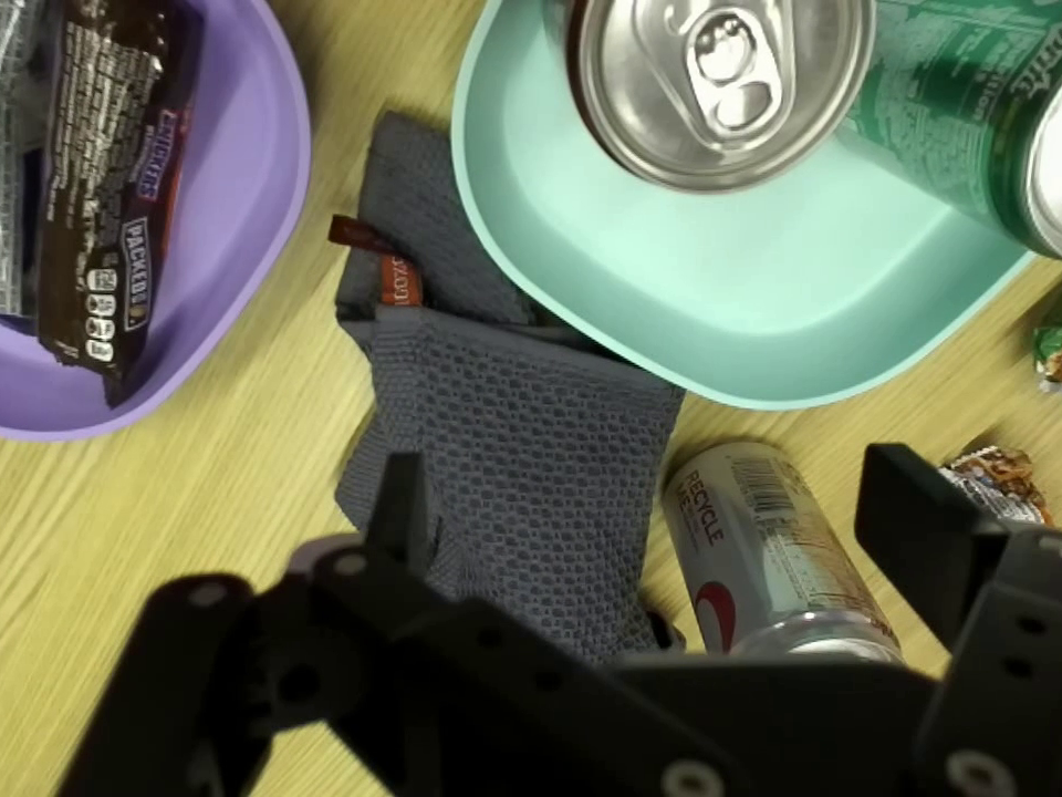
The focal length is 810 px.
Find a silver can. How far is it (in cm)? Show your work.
Location: (761, 542)
Opposite edges: (696, 616), (834, 539)
Apparent span = sqrt((834 - 696)**2 + (616 - 539)**2) = 158 px
Actual span ~ 5.3 cm
Distance from the camera = focal length * actual span / apparent span = 810 * 5.3 / 158 = 27.2 cm
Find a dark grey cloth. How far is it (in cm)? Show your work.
Location: (538, 465)
Opposite edges: (372, 379), (683, 395)
Apparent span = sqrt((683 - 372)**2 + (395 - 379)**2) = 311 px
Actual span ~ 11.0 cm
Distance from the camera = focal length * actual span / apparent span = 810 * 11.0 / 311 = 28.6 cm
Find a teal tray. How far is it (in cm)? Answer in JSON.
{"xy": [772, 322], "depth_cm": 29.7}
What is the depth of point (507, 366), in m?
0.28
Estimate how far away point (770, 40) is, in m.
0.15
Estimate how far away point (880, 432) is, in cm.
32.5
